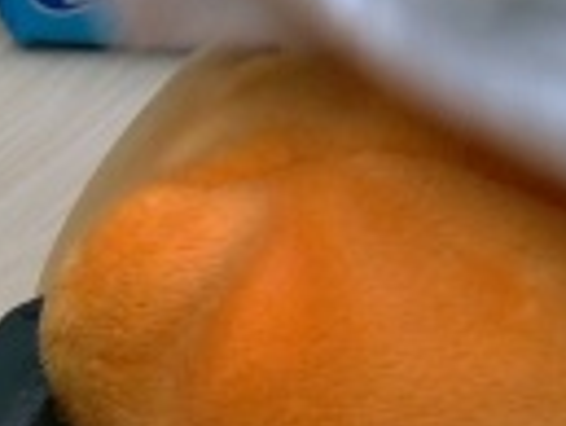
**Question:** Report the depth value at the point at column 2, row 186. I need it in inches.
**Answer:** about 11.3 inches

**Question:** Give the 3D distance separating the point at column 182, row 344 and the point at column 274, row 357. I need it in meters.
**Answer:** about 0.007 meters

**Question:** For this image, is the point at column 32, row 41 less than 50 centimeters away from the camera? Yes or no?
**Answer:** yes

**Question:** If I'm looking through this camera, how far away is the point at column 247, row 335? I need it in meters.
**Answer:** about 0.076 meters

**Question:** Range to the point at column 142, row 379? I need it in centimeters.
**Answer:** about 7.5 centimeters

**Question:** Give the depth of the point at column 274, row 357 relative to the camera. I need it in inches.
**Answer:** about 3.0 inches

